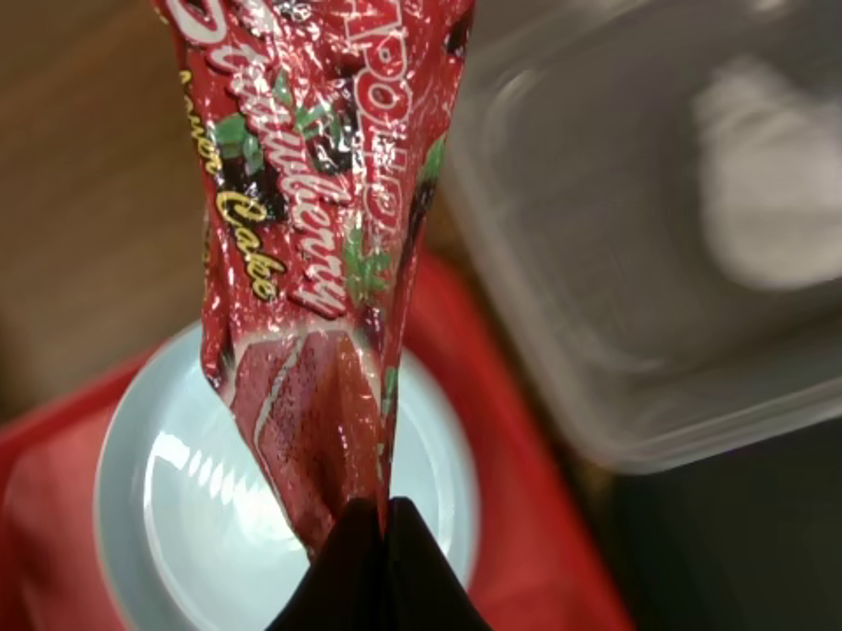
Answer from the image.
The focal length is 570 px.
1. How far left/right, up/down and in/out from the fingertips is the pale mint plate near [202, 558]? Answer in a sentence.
Along the gripper's own axes, the pale mint plate is offset from the fingertips by 8.8cm left, 15.6cm down and 13.3cm forward.
